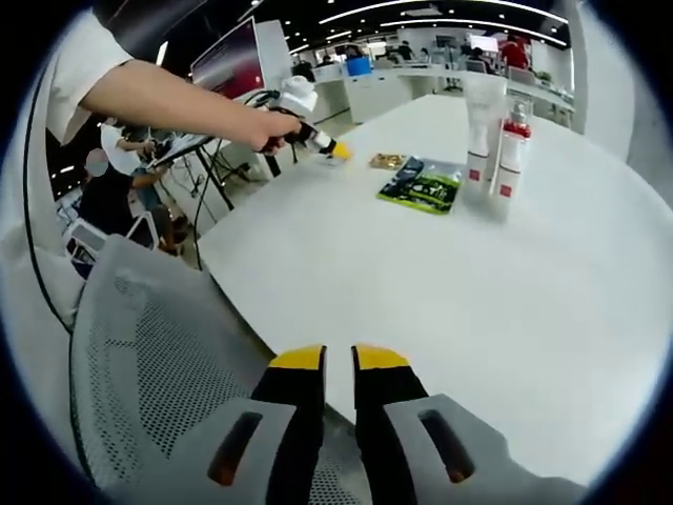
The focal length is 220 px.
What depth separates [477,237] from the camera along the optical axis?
0.815 feet

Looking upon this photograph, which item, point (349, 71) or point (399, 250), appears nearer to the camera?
point (399, 250)

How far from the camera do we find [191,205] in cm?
141.0

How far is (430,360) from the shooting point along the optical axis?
0.169 meters

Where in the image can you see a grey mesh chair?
(158, 358)

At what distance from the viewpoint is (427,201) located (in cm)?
30.7

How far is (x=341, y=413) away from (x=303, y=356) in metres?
0.114

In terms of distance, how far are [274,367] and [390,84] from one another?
2.890m

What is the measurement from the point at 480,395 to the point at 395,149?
0.471 meters

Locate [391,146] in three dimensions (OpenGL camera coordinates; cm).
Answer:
(12.3, 23.5, -46.7)

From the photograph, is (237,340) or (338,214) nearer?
(237,340)

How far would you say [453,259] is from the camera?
23.6 centimetres

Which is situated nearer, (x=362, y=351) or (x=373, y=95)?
(x=362, y=351)

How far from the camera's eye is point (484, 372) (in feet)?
0.475

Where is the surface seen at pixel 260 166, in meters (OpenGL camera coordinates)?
(-0.718, 0.750, -1.861)

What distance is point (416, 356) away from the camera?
0.176 metres

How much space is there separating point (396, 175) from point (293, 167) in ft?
0.826

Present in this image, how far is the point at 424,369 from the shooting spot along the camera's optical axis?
165mm
